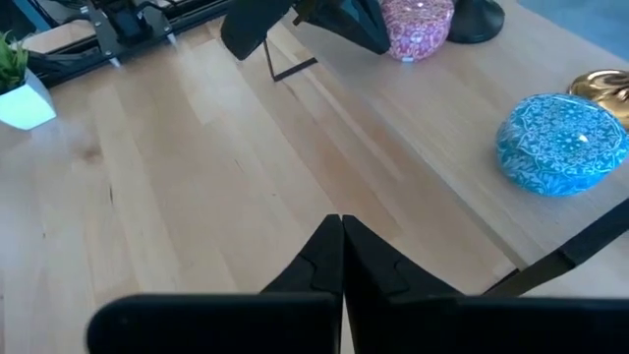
<question>Tell me the distance from the camera to the surface at (238, 30). I need it in millimetres. No need to be exact.</question>
<answer>about 219 mm</answer>
<question>Tell me the distance from the camera to the surface at (564, 244). I need it in millimetres. No need to be exact.</question>
<answer>about 162 mm</answer>
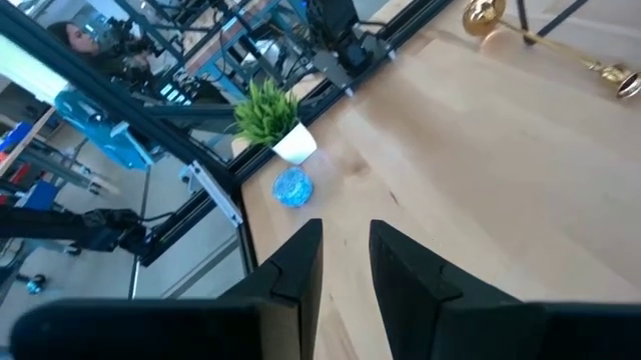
<question>Tell me the distance from the camera to the surface at (271, 277). I need it in millimetres. No need to be exact.</question>
<answer>about 66 mm</answer>
<question>Tell me the distance from the camera to the surface at (174, 198). I need it in millimetres. No need to be exact.</question>
<answer>about 2906 mm</answer>
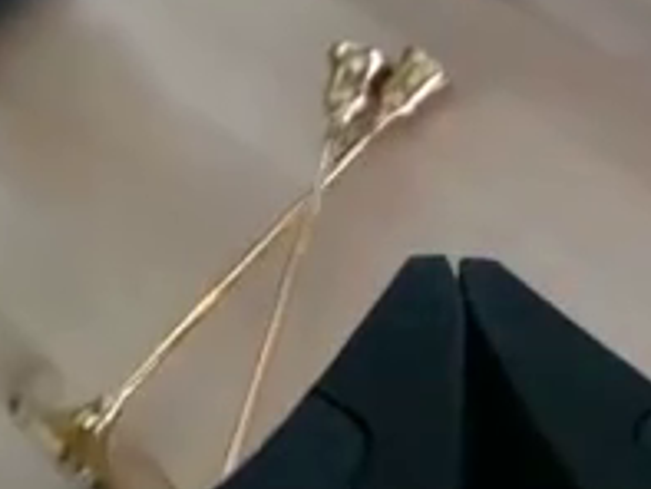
<question>Tell me the distance from the camera to the surface at (8, 282). I need it in millimetres. No need to be exact.</question>
<answer>about 549 mm</answer>
<question>Tell me the distance from the camera to the surface at (127, 451). I need it in millimetres. No need to be exact.</question>
<answer>about 498 mm</answer>
